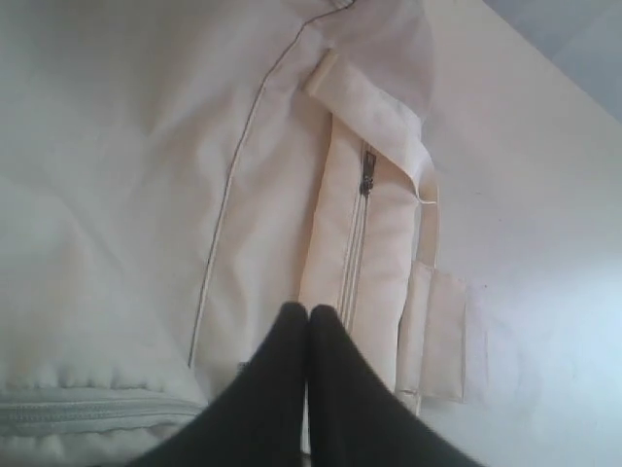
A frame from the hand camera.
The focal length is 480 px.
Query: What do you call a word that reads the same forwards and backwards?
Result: A palindrome
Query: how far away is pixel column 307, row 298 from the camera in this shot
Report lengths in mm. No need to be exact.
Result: Looks like 323 millimeters.
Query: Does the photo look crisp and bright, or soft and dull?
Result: It looks rather soft and slightly hazy, with muted, uneven lighting.
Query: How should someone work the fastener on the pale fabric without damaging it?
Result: Pull gently, keeping loose cloth clear.
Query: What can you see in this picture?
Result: A pale fabric item with zippers and strap-like pieces lies on a light surface, with dark gripper fingers at the bottom edge.
